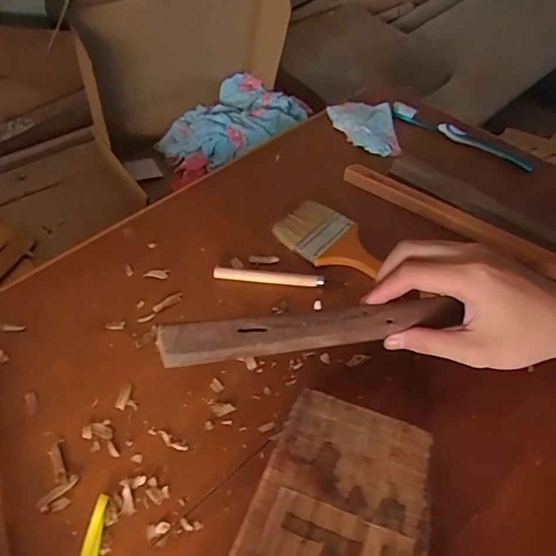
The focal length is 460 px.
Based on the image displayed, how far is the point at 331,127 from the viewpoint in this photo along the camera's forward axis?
0.590 metres

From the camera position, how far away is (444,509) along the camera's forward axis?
1.061ft

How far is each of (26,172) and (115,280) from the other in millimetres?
410

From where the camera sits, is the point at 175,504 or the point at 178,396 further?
the point at 178,396

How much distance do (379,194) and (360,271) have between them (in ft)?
0.368

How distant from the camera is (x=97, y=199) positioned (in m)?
0.703

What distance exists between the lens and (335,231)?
18.49 inches

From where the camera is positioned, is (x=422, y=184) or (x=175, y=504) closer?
(x=175, y=504)

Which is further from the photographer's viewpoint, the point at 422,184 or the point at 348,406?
the point at 422,184

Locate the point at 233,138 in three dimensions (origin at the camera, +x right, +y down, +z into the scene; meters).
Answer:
(-0.070, -0.216, 0.719)

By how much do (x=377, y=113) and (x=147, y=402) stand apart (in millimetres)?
443

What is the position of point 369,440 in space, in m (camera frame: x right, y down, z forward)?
(0.063, 0.111, 0.316)

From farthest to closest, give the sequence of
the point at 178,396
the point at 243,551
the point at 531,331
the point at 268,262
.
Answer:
1. the point at 268,262
2. the point at 178,396
3. the point at 531,331
4. the point at 243,551

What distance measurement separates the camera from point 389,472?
0.995 ft

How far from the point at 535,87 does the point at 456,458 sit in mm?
1182

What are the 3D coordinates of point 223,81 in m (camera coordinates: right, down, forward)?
(-0.094, -0.336, 0.796)

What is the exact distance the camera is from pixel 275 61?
74.9cm

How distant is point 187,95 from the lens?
2.692 ft

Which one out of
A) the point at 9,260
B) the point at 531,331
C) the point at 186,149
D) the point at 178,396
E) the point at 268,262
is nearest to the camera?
the point at 531,331

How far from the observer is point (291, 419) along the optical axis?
32.8 centimetres

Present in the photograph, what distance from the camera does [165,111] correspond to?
0.830m

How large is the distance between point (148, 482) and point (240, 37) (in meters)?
0.676

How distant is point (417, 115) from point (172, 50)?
0.404 meters
